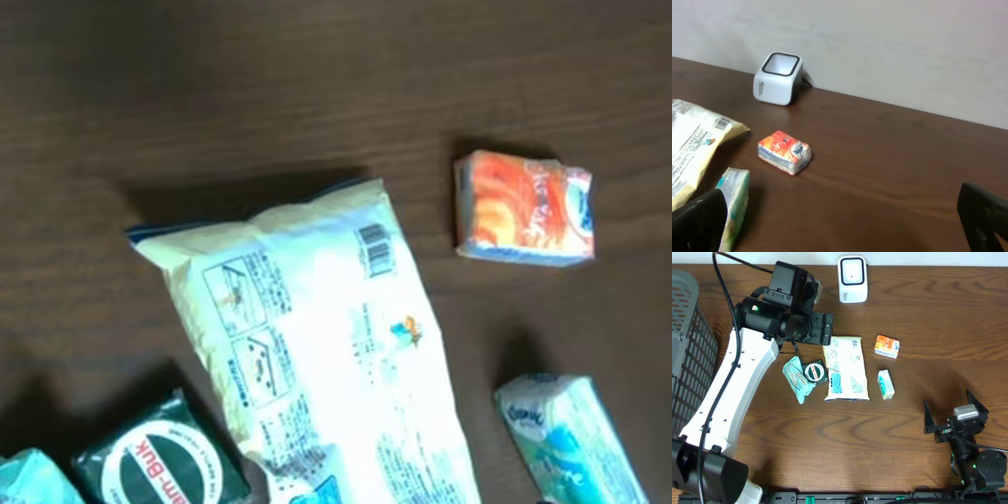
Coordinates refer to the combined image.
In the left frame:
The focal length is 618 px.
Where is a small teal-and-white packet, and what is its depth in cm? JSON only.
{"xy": [572, 445], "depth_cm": 29.6}
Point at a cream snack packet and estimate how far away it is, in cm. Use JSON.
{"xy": [332, 425], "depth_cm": 28.9}
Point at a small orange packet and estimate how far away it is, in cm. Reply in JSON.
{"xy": [523, 205], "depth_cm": 31.5}
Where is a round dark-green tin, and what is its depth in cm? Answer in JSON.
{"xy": [152, 482], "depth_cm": 28.6}
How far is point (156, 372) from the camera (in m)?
0.31
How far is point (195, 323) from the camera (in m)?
0.27
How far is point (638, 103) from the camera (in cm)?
36.9
